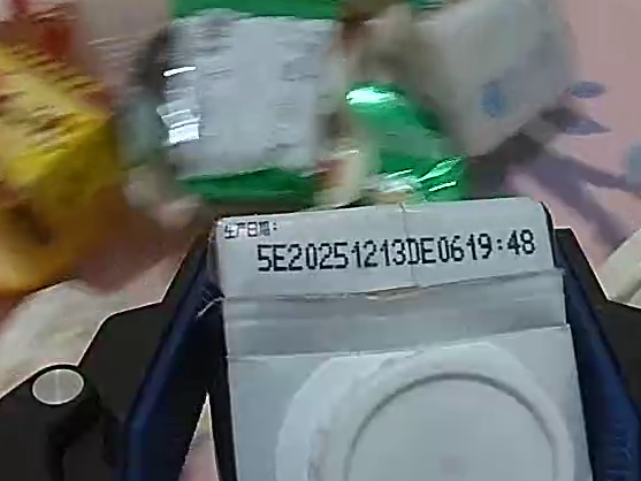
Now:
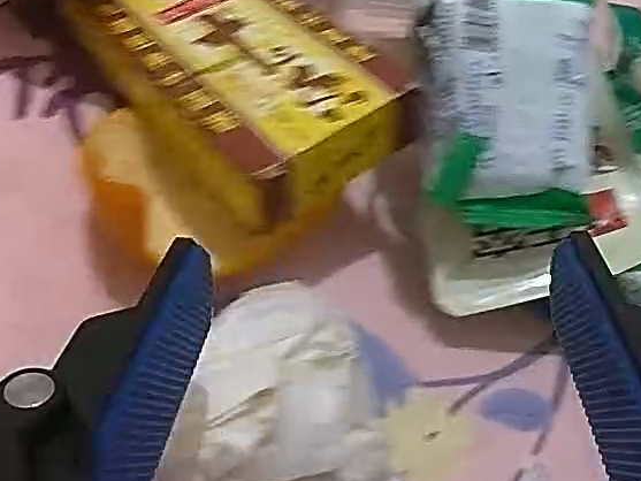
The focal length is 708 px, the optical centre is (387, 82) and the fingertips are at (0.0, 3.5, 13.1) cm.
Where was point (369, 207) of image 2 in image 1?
[169, 214]
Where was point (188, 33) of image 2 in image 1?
out of view
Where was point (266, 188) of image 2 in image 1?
[19, 215]
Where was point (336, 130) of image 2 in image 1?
[59, 157]
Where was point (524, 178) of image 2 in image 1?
[239, 162]
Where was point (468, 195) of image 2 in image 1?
[189, 180]
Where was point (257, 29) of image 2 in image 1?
[29, 95]
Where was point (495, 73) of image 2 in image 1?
[223, 83]
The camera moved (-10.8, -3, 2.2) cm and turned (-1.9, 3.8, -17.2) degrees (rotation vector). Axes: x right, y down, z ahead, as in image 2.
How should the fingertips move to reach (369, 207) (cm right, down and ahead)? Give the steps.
Match in image 1: (169, 214)
Lens distortion: small
With the camera's turn undone = (169, 214) rotated by (1.9, -3.8, 17.2) degrees = (91, 114)
Shift in x = 91 - 369 = -278 px
Pixels from centre = 91 - 387 = -296 px
Depth = (focal length · move right - pixels from centre · move ahead) / shift = (708 · (-10.8) - (-296) · 2.2) / (-278) = (-7646.4 - (-651.2)) / (-278) = -6995.2 / (-278) = 25.2 cm
Right of the camera = (x - centre x) · depth / focal length = (369 - 387) · 25.2 / 708 = -0.6 cm
Down from the camera = (y - centre y) · depth / focal length = (207 - 82) · 25.2 / 708 = 4.4 cm
Offset = (right, down, depth) - fingertips = (-0.6, 4.4, 25.2) - (0.0, 3.5, 13.1) = (-0.6, 0.9, 12.1) cm
If I closed now, would that point be between the fingertips? no
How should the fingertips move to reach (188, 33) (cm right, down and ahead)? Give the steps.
Match in image 1: out of view, so can't triangulate
Depth by eye ≈ 20.6 cm
Right of the camera ≈ -6.0 cm
Down from the camera ≈ -1.4 cm
Offset = (right, down, depth) - fingertips = (-6.0, -1.4, 20.6) - (0.0, 3.5, 13.1) = (-6.0, -4.9, 7.5) cm
If I closed now, would that point be between the fingertips? no
